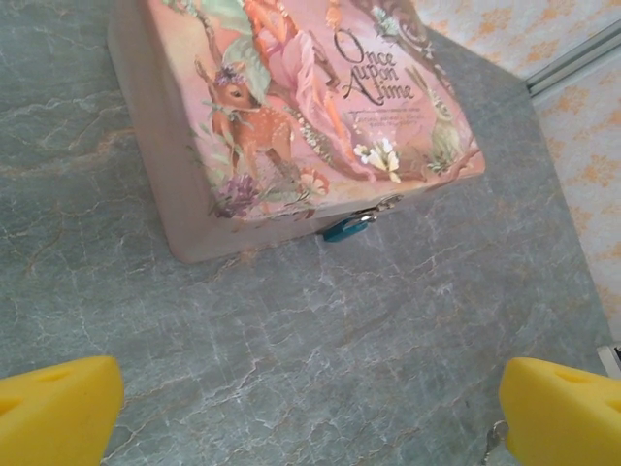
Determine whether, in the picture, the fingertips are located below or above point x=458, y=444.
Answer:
Above.
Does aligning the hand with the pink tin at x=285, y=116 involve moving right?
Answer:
No.
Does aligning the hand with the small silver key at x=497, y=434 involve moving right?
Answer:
Yes.
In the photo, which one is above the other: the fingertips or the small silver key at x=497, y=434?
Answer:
The fingertips.
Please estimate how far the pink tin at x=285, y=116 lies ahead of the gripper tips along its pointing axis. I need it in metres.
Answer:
0.146 m.
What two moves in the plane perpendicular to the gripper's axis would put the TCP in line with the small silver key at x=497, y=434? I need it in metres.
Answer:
0.170 m right, then 0.241 m down.
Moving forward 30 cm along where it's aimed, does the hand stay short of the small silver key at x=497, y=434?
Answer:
No.
